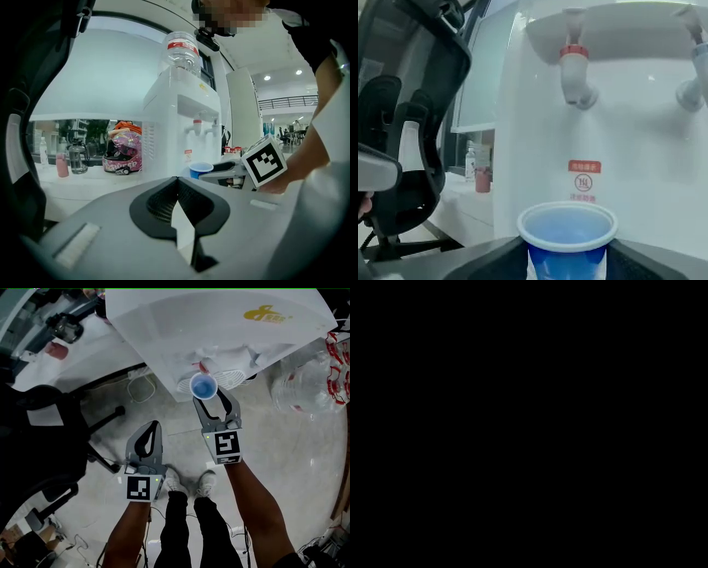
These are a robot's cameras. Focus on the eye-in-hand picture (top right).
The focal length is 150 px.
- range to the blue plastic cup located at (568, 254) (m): 0.066
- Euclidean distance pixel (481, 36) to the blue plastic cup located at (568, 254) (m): 1.764
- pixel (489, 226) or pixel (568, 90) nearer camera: pixel (568, 90)
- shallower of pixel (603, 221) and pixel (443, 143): pixel (603, 221)
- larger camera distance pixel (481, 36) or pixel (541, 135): pixel (481, 36)
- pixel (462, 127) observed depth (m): 1.316
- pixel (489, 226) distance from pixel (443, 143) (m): 1.031
